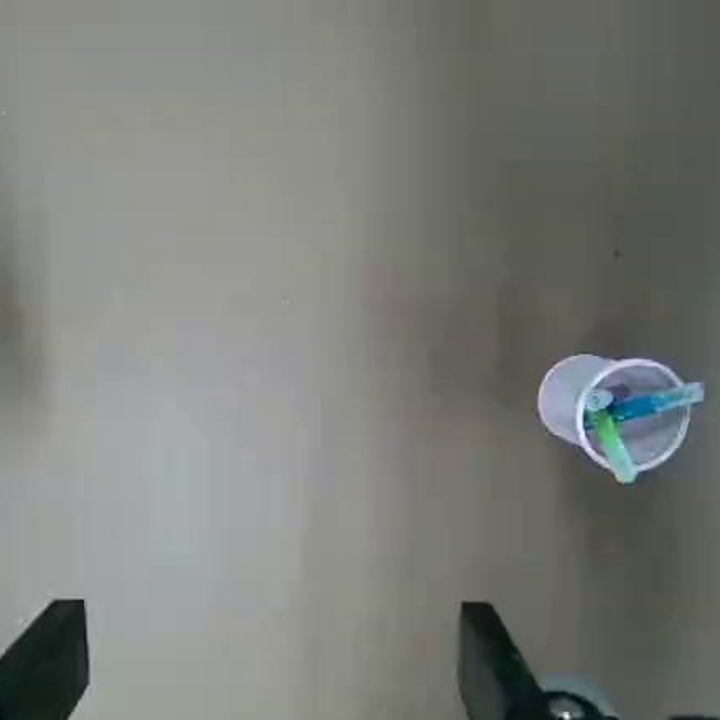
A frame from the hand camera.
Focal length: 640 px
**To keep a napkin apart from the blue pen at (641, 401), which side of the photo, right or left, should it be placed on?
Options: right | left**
left

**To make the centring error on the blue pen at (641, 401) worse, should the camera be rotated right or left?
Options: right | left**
left

